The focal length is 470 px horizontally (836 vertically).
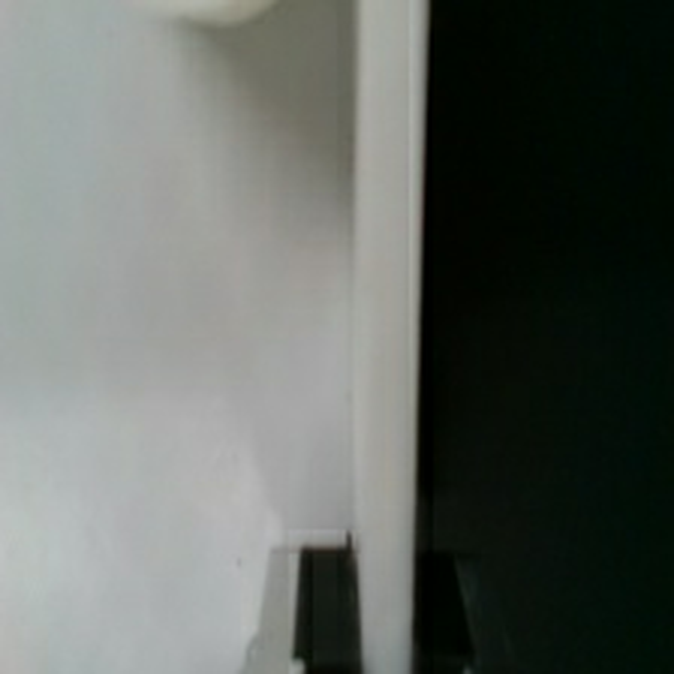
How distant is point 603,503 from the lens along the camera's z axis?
10.0cm

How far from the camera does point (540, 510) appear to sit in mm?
99

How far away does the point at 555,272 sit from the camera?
0.295ft

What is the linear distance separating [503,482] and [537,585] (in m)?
0.02

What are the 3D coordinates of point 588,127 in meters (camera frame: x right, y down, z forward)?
(0.044, -0.021, 0.086)

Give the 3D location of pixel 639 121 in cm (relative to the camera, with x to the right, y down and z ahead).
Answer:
(5.4, -2.1, 8.6)

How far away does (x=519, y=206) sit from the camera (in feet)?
0.29

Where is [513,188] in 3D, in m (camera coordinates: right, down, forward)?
(0.031, -0.015, 0.087)

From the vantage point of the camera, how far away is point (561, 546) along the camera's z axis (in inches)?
3.97

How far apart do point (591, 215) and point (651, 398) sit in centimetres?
2.6

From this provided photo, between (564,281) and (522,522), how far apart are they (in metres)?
0.03

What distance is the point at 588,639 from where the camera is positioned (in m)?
0.11

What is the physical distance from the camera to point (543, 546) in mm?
101

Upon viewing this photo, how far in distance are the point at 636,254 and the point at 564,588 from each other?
0.138 ft

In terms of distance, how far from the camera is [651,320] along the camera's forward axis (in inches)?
3.64

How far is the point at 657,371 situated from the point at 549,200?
0.03 metres

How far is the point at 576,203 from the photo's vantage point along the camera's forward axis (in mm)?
88

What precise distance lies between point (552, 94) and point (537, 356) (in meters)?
0.03
